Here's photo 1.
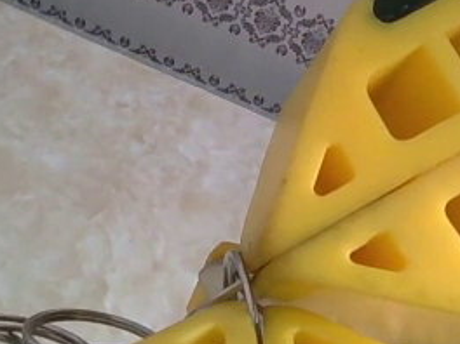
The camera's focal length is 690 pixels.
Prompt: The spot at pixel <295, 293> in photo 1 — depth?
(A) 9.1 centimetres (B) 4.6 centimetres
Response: A

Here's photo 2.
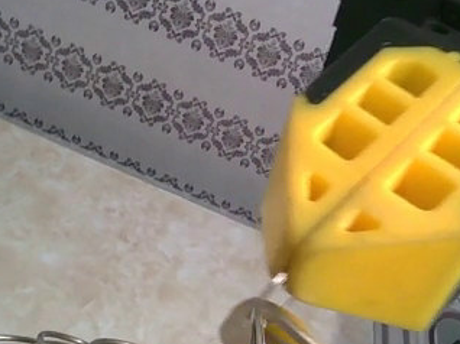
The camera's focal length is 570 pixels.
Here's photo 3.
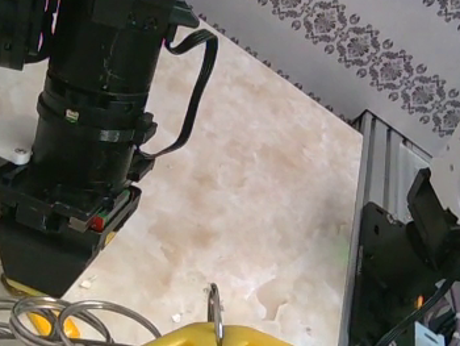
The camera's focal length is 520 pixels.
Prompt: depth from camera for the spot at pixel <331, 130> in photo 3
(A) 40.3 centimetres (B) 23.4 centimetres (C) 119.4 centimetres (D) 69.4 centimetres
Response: D

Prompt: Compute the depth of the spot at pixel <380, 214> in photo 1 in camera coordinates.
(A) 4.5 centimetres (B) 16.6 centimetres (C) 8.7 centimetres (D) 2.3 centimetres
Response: C

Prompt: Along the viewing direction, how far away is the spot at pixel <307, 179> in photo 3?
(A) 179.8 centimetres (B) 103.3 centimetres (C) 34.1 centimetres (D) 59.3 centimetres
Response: D

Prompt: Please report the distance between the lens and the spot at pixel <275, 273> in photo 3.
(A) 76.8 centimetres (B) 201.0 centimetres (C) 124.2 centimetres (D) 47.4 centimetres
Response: D

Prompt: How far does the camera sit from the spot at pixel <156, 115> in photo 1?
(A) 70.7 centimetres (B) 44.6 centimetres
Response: A

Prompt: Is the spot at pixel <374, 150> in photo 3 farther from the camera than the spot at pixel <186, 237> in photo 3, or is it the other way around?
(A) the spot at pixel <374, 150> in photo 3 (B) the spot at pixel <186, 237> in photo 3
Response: A

